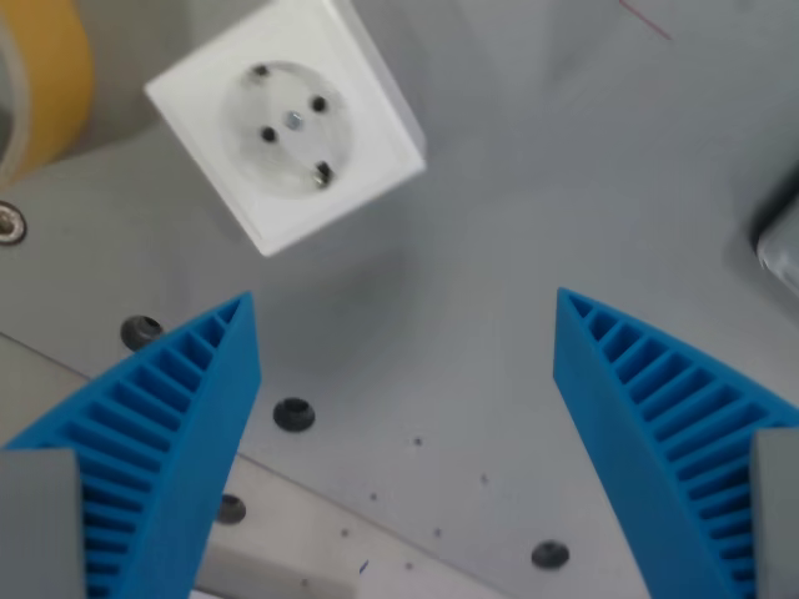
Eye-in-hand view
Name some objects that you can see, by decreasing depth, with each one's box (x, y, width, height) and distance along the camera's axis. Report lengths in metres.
- metal screw: [0, 202, 27, 44]; 0.288 m
- metal screw: [283, 111, 20, 20]; 0.240 m
- white power socket: [146, 0, 280, 256]; 0.239 m
- yellow tape roll: [0, 0, 92, 187]; 0.228 m

